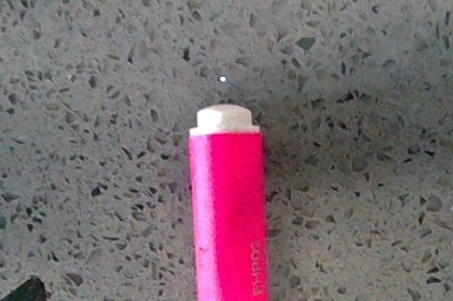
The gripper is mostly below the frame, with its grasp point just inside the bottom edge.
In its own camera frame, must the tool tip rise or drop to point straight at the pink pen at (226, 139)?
Up.
